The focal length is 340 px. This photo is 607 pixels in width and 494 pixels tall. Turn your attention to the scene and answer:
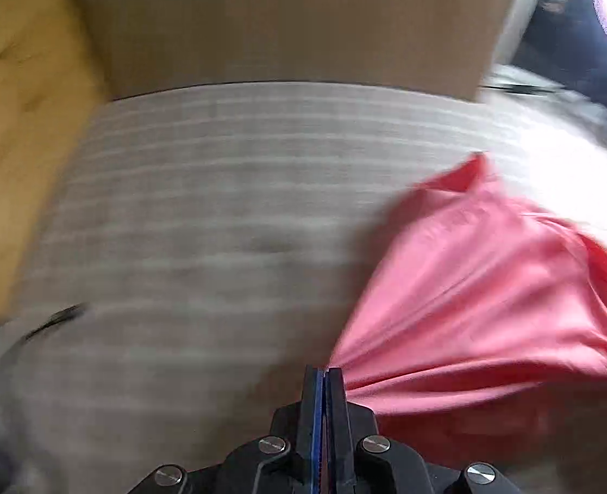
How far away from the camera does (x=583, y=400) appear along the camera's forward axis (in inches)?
7.04

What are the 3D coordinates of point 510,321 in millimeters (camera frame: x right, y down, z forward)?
(125, 42, 173)

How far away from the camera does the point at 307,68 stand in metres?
0.365

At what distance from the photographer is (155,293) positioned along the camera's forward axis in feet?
0.807

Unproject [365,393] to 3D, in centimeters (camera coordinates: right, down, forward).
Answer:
(2.8, 6.6, 14.1)

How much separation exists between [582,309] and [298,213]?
0.241 meters

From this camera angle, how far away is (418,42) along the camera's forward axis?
1.075ft

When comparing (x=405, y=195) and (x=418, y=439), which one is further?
(x=405, y=195)

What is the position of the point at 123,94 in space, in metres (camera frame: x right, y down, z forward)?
(-0.240, -0.208, 0.370)

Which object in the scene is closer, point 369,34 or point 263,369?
point 263,369

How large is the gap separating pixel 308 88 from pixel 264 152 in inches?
4.94

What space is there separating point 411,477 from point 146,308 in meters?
0.235

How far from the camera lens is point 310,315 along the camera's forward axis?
0.780 feet

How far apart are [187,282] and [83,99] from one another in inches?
10.78

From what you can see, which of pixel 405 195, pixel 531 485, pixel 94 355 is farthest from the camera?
pixel 405 195

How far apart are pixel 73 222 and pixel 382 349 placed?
1.022 feet

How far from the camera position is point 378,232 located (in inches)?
10.90

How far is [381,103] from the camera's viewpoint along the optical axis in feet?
1.232

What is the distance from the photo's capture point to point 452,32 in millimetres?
310

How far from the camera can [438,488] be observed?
0.054 meters

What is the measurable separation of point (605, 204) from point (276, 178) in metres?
0.431

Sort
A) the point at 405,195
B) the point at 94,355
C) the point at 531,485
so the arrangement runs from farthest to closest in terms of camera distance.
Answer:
the point at 405,195 → the point at 94,355 → the point at 531,485

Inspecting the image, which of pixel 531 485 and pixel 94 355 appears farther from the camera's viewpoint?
pixel 94 355
